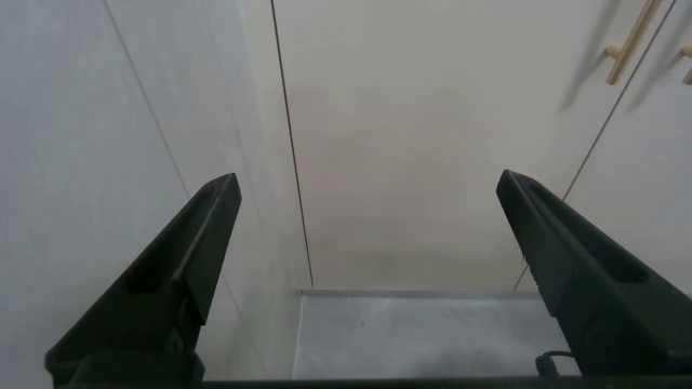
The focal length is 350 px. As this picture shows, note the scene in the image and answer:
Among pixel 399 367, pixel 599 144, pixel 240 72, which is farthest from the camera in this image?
pixel 399 367

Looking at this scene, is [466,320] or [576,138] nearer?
[576,138]

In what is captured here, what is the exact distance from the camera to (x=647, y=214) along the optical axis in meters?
0.531

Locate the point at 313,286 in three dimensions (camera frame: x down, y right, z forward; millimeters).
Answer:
(169, -61, 675)

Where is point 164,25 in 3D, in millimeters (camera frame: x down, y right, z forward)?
(-93, -96, 185)

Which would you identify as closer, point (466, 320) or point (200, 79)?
point (200, 79)

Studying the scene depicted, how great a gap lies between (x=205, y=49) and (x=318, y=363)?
59.9 cm

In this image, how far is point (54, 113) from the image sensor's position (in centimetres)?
11.6

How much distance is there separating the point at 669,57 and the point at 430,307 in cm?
56.8

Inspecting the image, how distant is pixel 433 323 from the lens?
730 millimetres

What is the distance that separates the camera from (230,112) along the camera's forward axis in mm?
296

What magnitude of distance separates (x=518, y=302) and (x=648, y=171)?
397 millimetres

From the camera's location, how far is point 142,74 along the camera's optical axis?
0.540ft

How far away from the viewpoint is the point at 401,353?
68.9 centimetres

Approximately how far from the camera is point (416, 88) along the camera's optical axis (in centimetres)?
38.7

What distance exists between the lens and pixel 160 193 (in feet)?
0.597

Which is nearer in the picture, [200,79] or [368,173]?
[200,79]

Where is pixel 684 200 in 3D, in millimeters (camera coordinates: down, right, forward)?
(2, 503, 511)

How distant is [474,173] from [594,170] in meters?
0.163

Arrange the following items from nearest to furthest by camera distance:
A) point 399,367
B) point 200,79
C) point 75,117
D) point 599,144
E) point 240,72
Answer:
point 75,117, point 200,79, point 240,72, point 599,144, point 399,367

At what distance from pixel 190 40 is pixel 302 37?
150 mm

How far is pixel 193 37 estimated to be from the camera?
0.220 meters

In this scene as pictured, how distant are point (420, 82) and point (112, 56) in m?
0.305
